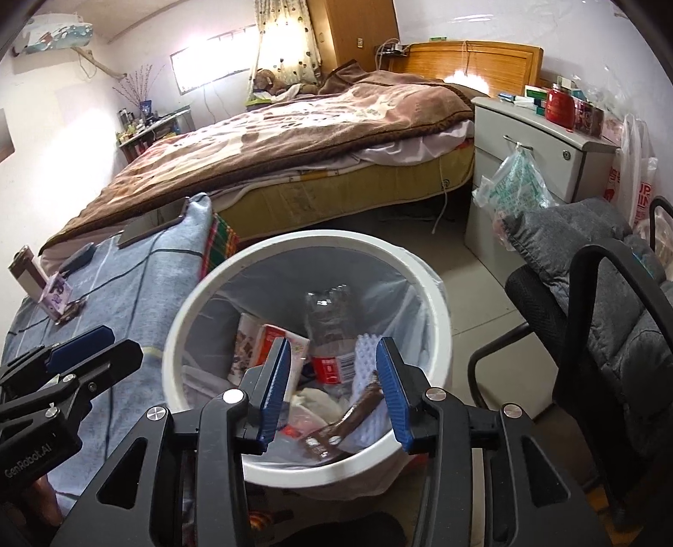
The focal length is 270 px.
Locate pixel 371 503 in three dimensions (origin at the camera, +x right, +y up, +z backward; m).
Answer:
(0.075, -0.464, -0.382)

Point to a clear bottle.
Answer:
(328, 322)

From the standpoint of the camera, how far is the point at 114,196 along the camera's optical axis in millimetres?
810

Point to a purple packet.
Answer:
(57, 298)

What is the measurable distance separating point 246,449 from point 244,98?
2.966m

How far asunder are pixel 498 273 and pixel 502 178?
0.359m

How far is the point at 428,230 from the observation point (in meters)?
1.035

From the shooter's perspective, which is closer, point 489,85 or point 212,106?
point 489,85

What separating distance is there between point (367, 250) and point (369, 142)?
0.582 metres

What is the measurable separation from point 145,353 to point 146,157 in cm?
170.4

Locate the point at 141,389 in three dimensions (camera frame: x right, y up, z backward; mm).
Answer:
(-169, -100, -169)

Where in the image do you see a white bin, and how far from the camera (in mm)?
(182, 322), 218 mm

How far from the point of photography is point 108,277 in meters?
0.307

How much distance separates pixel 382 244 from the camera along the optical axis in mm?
251

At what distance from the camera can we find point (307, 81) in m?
2.158

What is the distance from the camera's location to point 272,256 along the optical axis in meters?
0.284

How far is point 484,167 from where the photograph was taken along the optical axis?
26.83 inches

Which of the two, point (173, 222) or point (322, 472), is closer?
point (322, 472)

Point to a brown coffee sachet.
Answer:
[341,421]

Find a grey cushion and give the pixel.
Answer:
(615,310)

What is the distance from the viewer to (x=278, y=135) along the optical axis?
2.895 feet

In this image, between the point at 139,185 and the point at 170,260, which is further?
the point at 139,185

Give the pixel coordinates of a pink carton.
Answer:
[272, 339]
